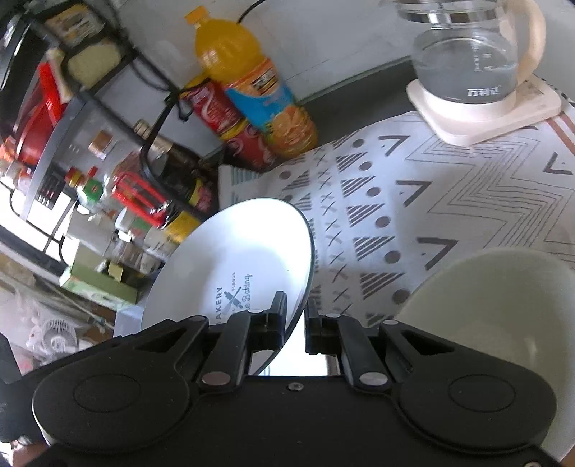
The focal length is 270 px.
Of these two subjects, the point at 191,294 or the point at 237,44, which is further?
the point at 237,44

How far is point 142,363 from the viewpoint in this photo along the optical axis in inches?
2.22

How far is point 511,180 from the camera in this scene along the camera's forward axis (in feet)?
0.746

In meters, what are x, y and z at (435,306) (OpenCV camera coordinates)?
(0.086, 0.042, 0.145)

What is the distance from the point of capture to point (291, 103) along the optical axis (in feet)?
1.191

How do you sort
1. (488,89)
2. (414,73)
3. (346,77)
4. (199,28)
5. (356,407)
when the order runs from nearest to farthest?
(356,407) < (488,89) < (199,28) < (414,73) < (346,77)

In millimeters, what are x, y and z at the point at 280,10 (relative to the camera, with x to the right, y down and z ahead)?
(-22, -340, 292)

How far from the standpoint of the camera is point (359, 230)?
0.309 m

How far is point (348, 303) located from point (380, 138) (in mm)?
236

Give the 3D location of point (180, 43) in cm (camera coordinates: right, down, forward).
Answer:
(-18.3, -30.8, 31.2)

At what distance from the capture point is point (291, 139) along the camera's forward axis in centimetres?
39.8

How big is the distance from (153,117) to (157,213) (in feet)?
0.652

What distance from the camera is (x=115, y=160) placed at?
0.295 meters

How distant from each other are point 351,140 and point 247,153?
17.6cm

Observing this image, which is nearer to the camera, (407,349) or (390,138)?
(407,349)

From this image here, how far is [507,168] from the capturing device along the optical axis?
0.770 ft

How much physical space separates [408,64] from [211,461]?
50.9cm

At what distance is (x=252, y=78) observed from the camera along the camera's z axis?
0.309 metres

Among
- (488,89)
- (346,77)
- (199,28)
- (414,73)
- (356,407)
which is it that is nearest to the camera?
(356,407)

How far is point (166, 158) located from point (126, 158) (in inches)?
2.36

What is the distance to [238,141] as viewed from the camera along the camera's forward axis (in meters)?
0.414

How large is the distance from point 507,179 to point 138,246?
1.958ft
